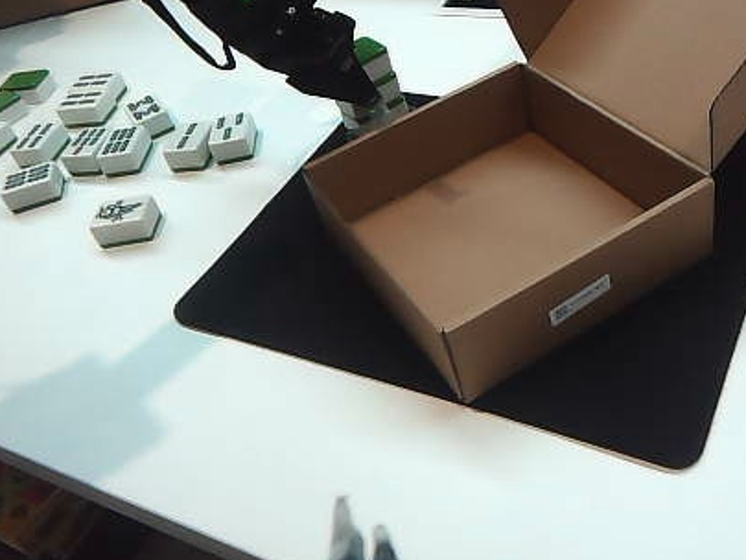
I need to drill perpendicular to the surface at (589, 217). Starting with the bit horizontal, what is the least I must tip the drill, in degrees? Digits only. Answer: 90
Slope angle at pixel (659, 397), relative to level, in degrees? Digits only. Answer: 0
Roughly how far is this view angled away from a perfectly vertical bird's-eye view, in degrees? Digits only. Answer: 48
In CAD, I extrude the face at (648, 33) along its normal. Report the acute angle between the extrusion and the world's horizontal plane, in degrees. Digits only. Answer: 56
